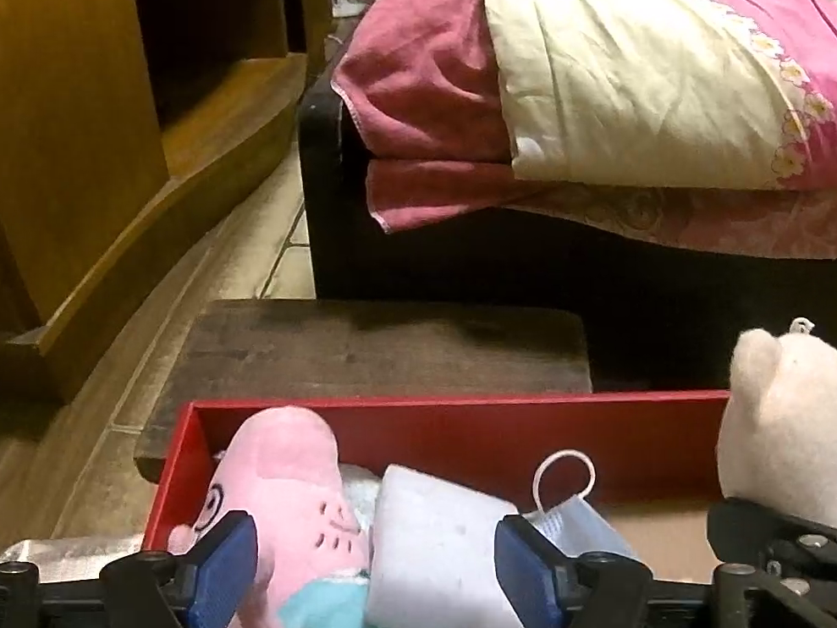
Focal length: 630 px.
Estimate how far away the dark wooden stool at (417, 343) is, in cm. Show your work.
Actual size ≈ 27.8 cm
Opposite edges: (160, 396), (567, 313)
Size in pixels = sqrt((567 - 160)^2 + (396 - 313)^2) = 415 px
Depth = focal length * actual size / size in pixels = 630 * 27.8 / 415 = 42.2 cm
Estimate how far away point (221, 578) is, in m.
0.115
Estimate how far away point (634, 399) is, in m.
0.270
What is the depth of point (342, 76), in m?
0.370
